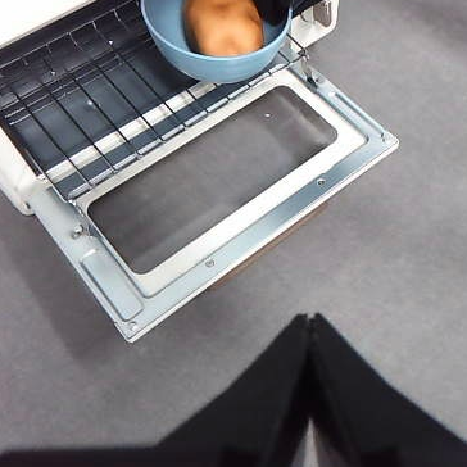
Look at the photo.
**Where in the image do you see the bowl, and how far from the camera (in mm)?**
(177, 30), 494 millimetres

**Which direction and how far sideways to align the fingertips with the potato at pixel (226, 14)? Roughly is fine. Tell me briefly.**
67 millimetres to the left, roughly.

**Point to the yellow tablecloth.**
There isn't a yellow tablecloth in this view.

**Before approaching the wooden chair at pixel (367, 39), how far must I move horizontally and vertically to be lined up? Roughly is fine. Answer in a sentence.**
I can't see the wooden chair here.

